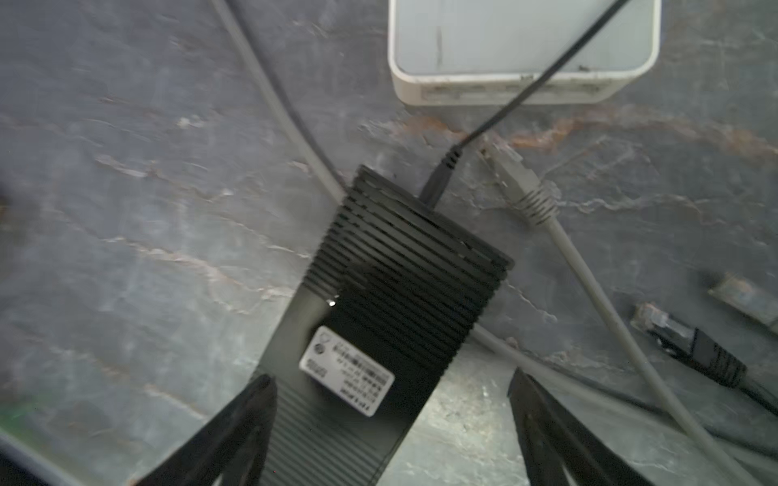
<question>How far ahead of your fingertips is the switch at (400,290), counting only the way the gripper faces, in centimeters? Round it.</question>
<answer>Still 3 cm.</answer>
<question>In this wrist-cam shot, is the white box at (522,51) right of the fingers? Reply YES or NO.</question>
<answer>YES</answer>
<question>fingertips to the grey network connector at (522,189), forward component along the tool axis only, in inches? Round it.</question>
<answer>The grey network connector at (522,189) is 2 in ahead.</answer>
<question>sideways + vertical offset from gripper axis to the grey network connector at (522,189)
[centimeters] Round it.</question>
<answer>The sideways and vertical offset from the gripper's axis to the grey network connector at (522,189) is 6 cm to the right and 5 cm up.</answer>
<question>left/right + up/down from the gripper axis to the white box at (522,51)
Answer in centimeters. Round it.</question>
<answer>To center the white box at (522,51) on the tool axis, the gripper moves 5 cm to the right and 10 cm up.</answer>
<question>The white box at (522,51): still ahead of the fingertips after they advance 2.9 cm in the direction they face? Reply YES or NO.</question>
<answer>YES</answer>
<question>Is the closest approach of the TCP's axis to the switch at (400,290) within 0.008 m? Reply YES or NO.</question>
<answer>NO</answer>
